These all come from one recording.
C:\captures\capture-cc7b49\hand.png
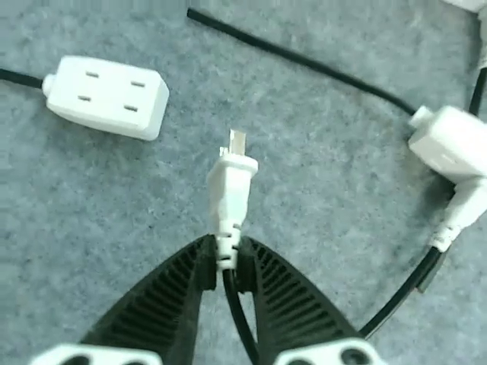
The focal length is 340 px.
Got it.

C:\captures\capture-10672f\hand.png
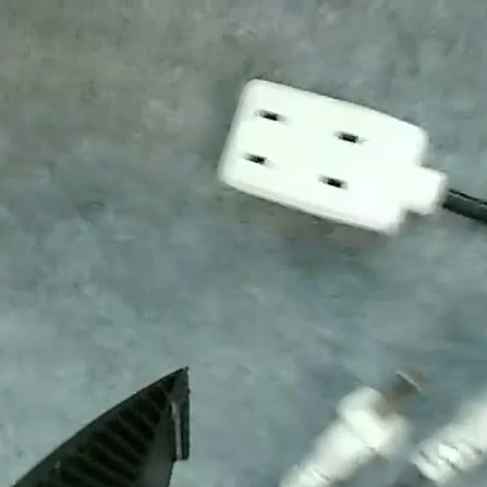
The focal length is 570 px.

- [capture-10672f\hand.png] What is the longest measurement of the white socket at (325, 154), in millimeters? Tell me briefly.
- Around 65 mm long.
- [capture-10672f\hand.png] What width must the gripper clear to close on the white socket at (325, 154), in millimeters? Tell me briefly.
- 32 mm or so.
